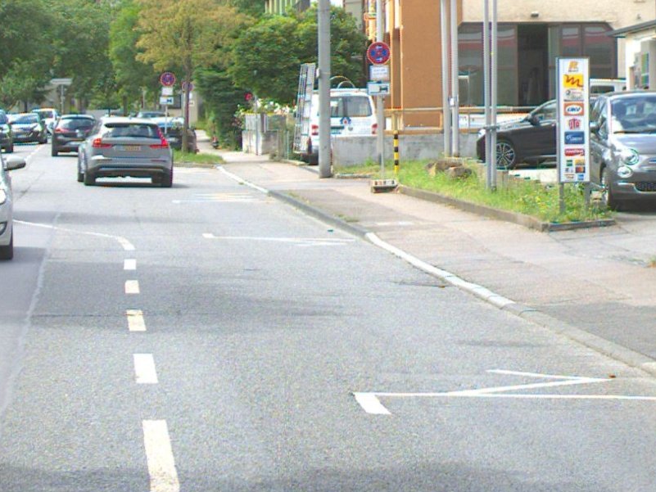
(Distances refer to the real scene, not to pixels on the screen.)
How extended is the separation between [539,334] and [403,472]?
324 inches

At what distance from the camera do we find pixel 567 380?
16.8 metres

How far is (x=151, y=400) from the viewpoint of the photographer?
15.0m

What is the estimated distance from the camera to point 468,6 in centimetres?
6235

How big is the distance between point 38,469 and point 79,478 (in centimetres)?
37

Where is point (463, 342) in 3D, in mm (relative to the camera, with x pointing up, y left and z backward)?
(-664, -939, -19499)

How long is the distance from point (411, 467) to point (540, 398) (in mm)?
3398

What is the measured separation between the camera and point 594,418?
14.5m

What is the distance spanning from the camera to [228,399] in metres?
15.0

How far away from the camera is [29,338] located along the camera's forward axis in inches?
746

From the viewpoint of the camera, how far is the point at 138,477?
11.8m

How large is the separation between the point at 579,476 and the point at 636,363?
5.91 m

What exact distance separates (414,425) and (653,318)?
25.5 feet

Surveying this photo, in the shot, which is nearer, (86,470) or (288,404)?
(86,470)

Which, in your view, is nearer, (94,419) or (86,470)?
(86,470)

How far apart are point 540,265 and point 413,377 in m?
11.8

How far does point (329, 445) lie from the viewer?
1294 cm

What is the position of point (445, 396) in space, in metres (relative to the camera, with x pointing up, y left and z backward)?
(-0.83, -0.65, -15.61)

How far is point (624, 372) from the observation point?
17398mm

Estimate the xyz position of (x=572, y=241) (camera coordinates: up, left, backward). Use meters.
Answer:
(0.05, -2.87, -32.98)
